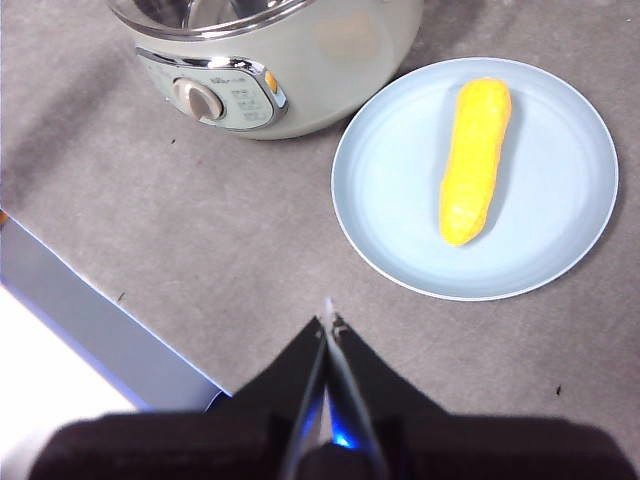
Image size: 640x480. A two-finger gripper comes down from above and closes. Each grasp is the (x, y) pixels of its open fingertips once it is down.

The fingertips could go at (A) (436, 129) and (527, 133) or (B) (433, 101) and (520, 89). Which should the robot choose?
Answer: A

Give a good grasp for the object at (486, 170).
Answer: [[434, 167], [512, 175]]

